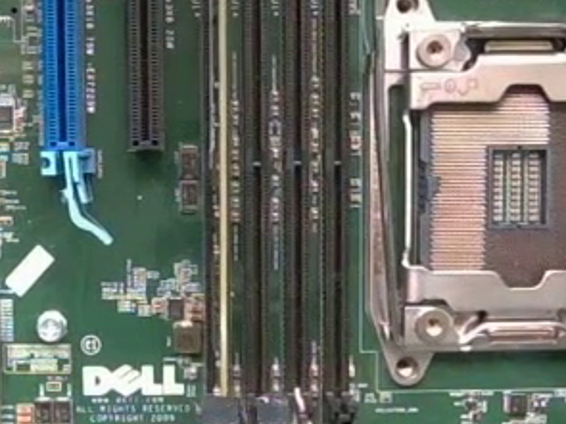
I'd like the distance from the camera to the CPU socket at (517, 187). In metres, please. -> Approximately 0.202 metres
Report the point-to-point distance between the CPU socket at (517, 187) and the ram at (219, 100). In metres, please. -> Approximately 0.080 metres
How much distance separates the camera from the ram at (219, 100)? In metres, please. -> Approximately 0.191 metres
